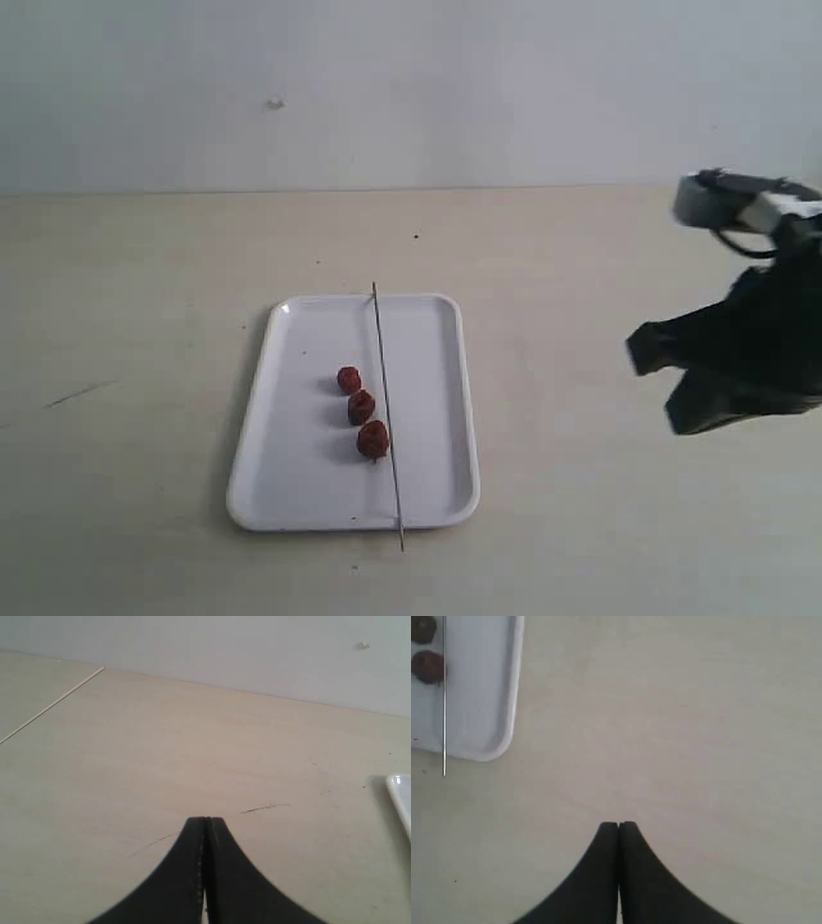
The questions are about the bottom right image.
[request] Robot, how far forward along the gripper's axis is the skewer seen at (444,712) from your fingertips, in inches? Tell me briefly.
[reply] Approximately 7.2in.
[request] does the tray seen at (501,739) fall within 10in of gripper tips
(Y/N)
[reply] Y
[request] Could you tell me how far to the left or right the skewer seen at (444,712) is from the fingers, in inches? Tell me briefly.
[reply] Best guess: 6.0in to the left.
[request] Looking through the wrist camera, do I go up or down to face the skewer seen at (444,712) head-on? Tell me briefly.
[reply] Up, toward the skewer seen at (444,712).
